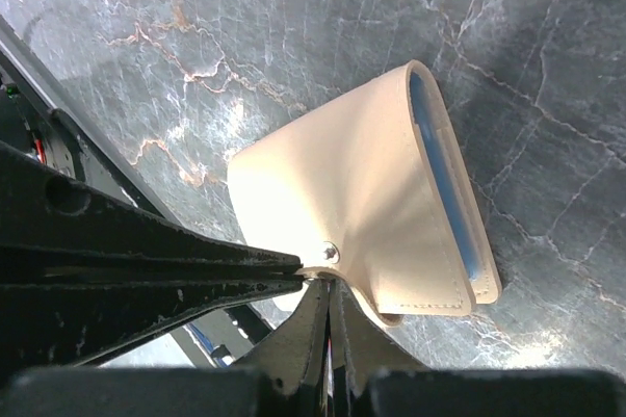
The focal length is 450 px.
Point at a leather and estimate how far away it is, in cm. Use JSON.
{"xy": [331, 182], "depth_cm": 13.8}
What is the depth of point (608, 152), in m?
0.108
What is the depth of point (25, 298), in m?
0.078
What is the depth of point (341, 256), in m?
0.145
